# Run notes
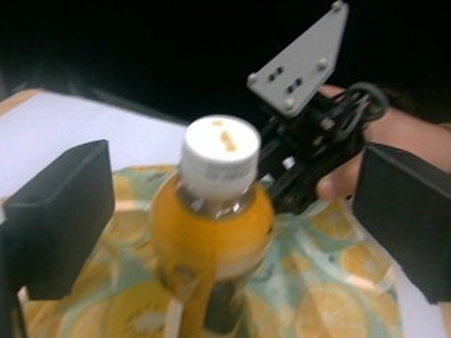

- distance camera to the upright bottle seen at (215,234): 12.7 cm
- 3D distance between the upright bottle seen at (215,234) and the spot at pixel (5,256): 7.9 cm
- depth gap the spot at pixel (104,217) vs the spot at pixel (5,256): 3.4 cm
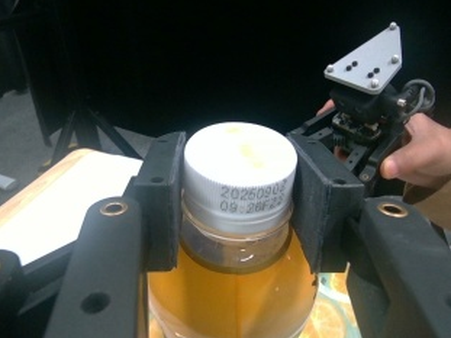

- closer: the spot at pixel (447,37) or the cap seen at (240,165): The cap seen at (240,165)
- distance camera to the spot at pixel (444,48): 98.0 cm
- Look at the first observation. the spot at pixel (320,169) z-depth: 22.4 cm
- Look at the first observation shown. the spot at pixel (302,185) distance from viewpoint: 22.7 cm
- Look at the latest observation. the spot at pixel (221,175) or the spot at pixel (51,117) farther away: The spot at pixel (51,117)
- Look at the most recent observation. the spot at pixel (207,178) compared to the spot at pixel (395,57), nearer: The spot at pixel (207,178)
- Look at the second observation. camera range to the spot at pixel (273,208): 8.9 cm
